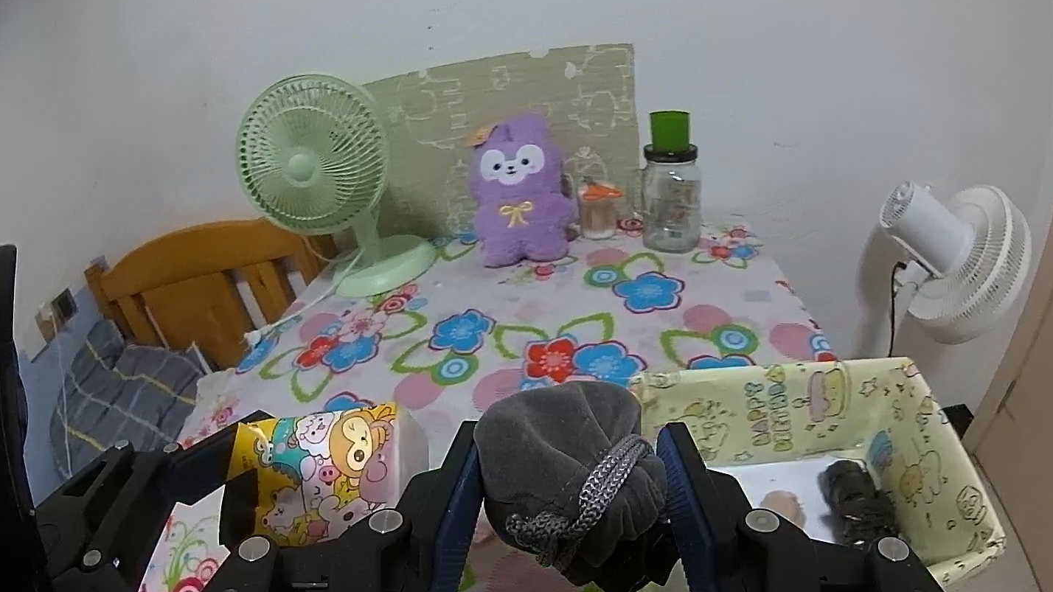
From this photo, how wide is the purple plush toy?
I'd say 12.6cm.
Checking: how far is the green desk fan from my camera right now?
Its depth is about 44.6cm.
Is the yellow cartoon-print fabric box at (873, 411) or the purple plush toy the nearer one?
The yellow cartoon-print fabric box is the nearer one.
